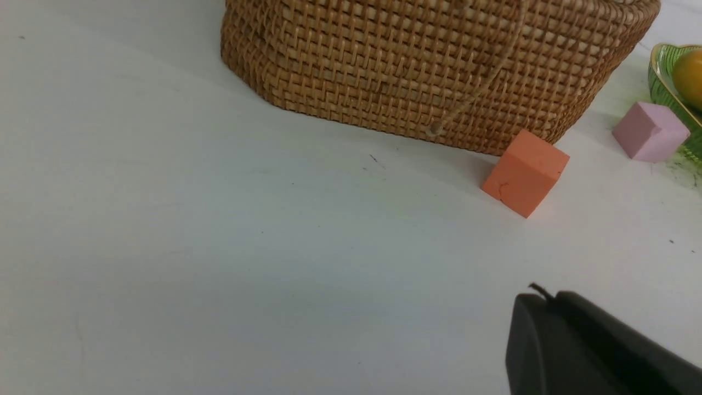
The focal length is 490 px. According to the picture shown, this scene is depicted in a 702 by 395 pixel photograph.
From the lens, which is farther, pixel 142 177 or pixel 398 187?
pixel 398 187

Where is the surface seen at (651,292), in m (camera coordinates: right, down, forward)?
(0.187, 0.056, 0.313)

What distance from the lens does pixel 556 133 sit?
0.335m

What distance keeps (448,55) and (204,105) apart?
0.484 ft

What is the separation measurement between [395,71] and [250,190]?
11.2cm

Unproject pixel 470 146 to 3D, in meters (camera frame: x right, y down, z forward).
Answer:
(0.079, -0.039, 0.339)

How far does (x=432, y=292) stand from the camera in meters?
0.255

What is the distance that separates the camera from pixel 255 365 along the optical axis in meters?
0.197

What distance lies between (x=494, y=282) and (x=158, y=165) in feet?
0.622

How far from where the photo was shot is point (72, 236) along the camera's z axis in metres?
0.210

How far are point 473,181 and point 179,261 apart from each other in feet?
0.647

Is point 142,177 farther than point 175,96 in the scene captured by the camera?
No

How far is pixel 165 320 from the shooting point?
0.198 m

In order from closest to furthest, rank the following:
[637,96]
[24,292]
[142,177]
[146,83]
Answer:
1. [24,292]
2. [142,177]
3. [146,83]
4. [637,96]

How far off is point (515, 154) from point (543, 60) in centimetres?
5.7

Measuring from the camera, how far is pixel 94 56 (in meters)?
0.296

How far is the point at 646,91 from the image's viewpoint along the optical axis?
565 millimetres

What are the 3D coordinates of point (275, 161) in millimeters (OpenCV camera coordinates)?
(-45, -25, 285)

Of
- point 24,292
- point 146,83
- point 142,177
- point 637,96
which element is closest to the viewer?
point 24,292

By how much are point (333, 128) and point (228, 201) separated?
0.099m

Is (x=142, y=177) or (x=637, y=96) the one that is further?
(x=637, y=96)

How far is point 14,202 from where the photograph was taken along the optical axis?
0.212m

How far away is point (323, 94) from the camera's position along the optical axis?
30.6cm
